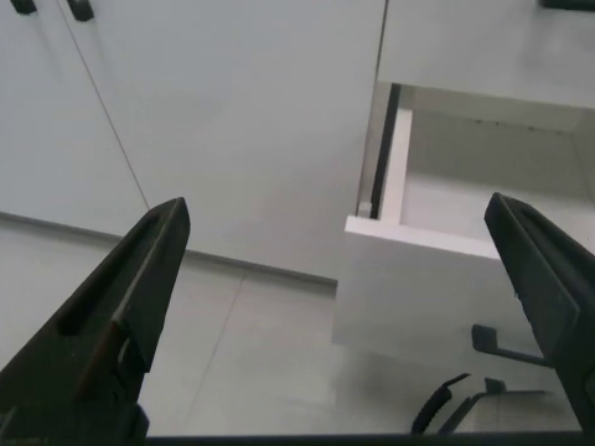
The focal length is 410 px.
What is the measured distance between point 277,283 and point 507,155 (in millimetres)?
536

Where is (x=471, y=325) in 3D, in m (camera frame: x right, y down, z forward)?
(0.162, 0.095, 0.373)

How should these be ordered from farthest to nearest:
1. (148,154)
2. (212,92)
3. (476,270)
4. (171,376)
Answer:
(171,376) → (148,154) → (212,92) → (476,270)

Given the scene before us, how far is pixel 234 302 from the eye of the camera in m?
0.90

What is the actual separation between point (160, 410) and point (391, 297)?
58.9 cm

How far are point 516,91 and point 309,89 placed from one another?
230mm

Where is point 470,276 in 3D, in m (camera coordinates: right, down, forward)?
(0.140, 0.044, 0.327)

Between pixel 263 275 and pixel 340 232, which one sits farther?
pixel 263 275

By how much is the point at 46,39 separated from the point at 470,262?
57.0 centimetres

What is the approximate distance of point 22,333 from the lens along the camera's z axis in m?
0.85

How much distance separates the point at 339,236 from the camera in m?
0.68

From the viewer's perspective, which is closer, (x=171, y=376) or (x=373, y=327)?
(x=373, y=327)

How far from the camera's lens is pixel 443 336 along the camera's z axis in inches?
15.72

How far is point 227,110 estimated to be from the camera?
1.781 feet

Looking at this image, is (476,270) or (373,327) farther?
(373,327)

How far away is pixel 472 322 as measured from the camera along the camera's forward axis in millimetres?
370

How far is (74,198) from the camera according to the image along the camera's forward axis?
789mm

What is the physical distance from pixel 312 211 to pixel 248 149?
0.14 meters

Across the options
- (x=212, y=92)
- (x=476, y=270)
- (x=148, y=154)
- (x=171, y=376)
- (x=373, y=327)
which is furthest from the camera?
(x=171, y=376)

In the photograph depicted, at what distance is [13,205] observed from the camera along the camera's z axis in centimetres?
86.0

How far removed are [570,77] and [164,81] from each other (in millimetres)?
470

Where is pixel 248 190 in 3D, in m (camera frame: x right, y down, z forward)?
(-0.078, -0.053, 0.649)

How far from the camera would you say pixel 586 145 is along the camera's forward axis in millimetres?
612
